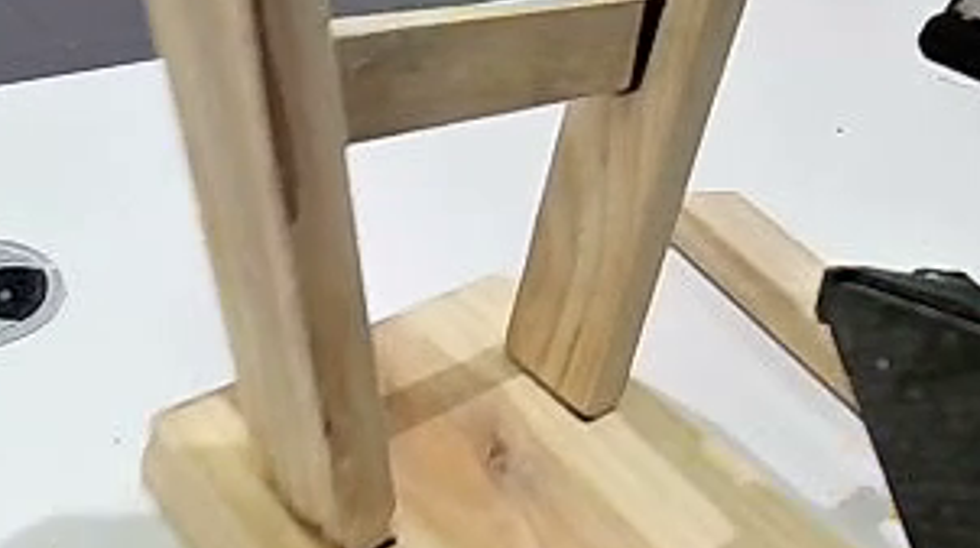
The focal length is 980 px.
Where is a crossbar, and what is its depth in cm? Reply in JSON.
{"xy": [488, 59], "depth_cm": 22.6}
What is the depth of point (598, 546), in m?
0.263
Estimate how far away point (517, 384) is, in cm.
31.3
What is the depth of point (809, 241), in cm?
45.3
